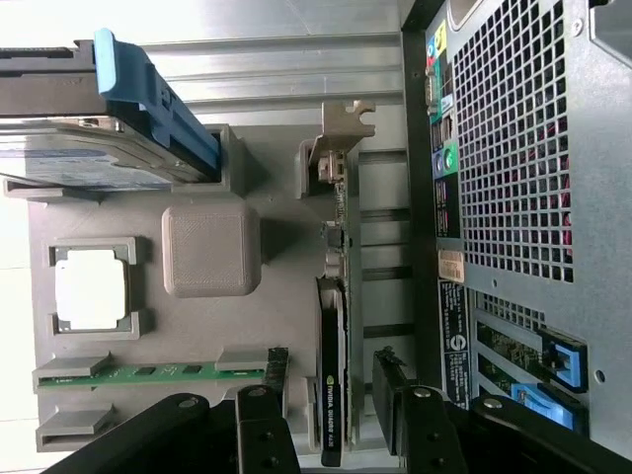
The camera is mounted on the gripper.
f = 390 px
### which is deeper the spot at (297, 249) or the computer case at pixel (514, 148)
the spot at (297, 249)

### Identify whichever of the grey holder tray at pixel (212, 326) and the gpu at pixel (333, 356) lies farther from the camera.
the grey holder tray

### What is the depth value of the spot at (208, 308)? A rough figure will do.
roughly 26 cm

### Which is the closer of the two, the spot at (599, 174) or the spot at (486, 168)?
the spot at (599, 174)

### Distance of the spot at (183, 286) from the lens? A rough figure will do.
roughly 12 cm

### does the camera sit more than 40 cm from the spot at (372, 447)
no

### Camera-to-spot at (400, 213) range? A rough figure will do.
roughly 27 cm

